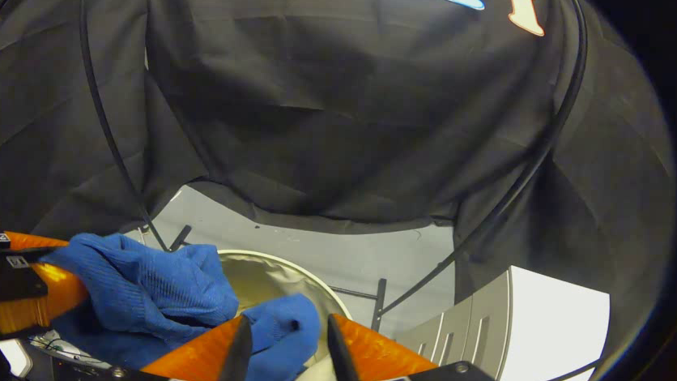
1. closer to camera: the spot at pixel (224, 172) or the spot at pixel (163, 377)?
The spot at pixel (163, 377).
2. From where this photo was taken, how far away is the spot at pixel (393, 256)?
98.3 cm.
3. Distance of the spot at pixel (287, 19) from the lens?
59.8 cm.
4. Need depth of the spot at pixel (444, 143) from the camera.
83.1 cm.
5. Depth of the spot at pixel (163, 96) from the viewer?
73.2 cm.
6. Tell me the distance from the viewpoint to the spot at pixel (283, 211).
104.2 cm.
